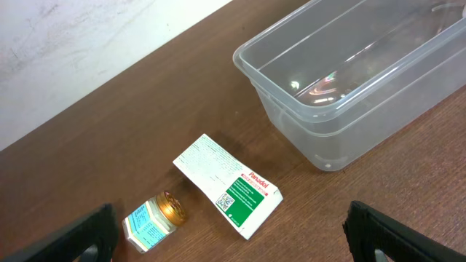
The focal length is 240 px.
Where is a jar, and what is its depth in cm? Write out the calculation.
Pixel: (157, 217)
Endpoints: (141, 205), (165, 237)
Apparent size = sqrt((165 - 141)**2 + (237 - 205)**2) = 40 px
Real size ~ 3.8 cm
Depth = focal length * real size / apparent size = 240 * 3.8 / 40 = 22.8 cm
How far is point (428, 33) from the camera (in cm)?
29.5
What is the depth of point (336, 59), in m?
0.313
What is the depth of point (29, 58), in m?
0.479
